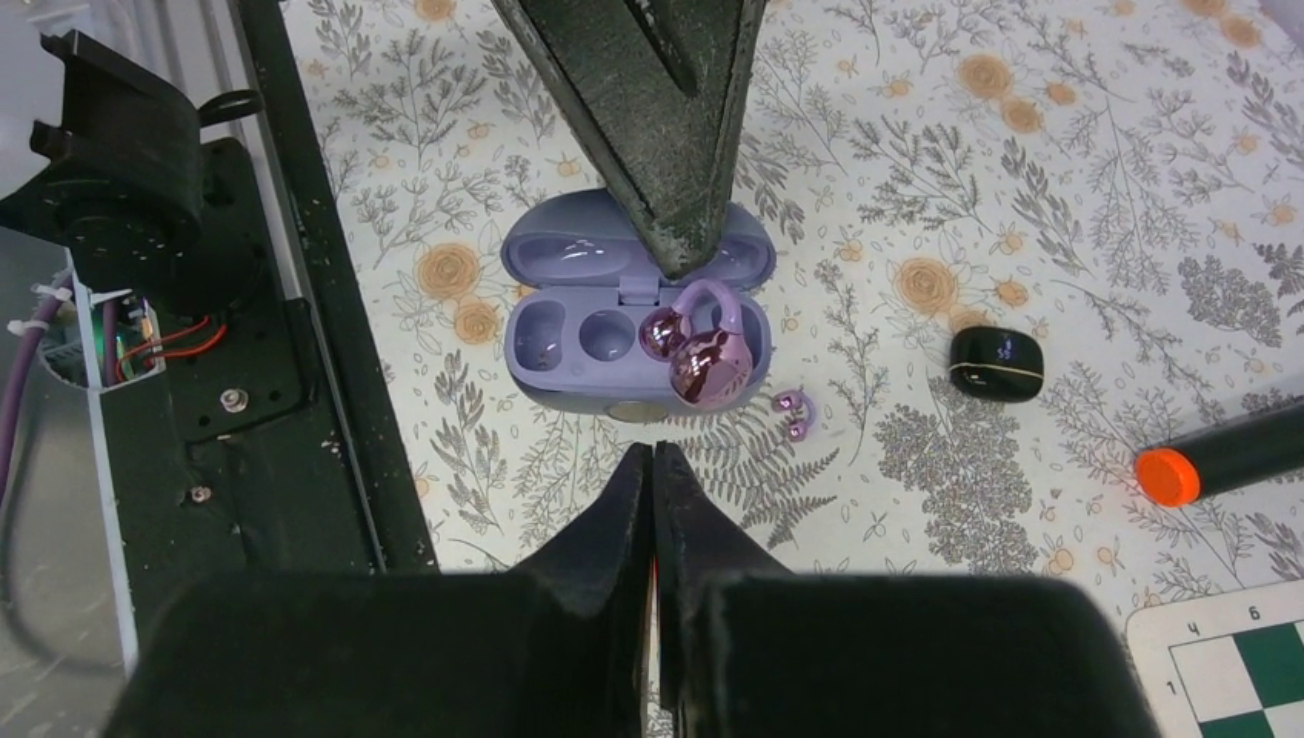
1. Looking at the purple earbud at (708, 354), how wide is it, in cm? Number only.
2.0
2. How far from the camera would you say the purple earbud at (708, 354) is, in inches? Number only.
5.6
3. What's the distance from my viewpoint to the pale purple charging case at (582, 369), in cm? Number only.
15.6
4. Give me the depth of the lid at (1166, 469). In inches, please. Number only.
14.3
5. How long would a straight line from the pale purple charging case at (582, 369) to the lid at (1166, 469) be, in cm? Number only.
36.8
